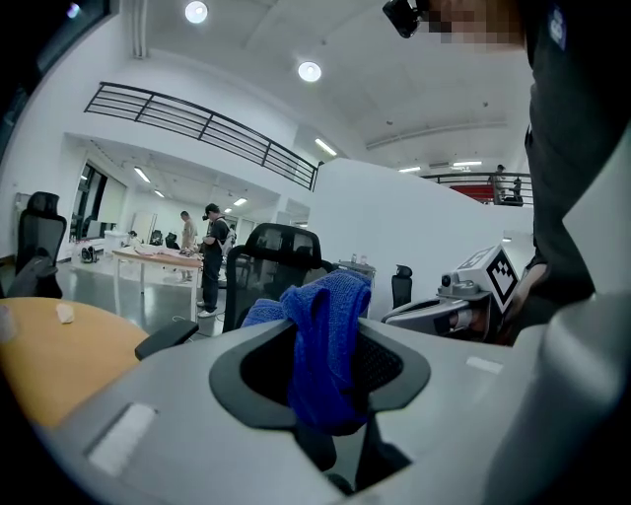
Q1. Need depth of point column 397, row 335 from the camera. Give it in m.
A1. 0.07 meters

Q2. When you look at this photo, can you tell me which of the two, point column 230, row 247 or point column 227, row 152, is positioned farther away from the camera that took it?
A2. point column 227, row 152

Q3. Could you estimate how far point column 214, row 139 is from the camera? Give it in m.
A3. 2.34 meters

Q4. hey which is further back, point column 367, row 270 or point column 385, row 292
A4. point column 385, row 292

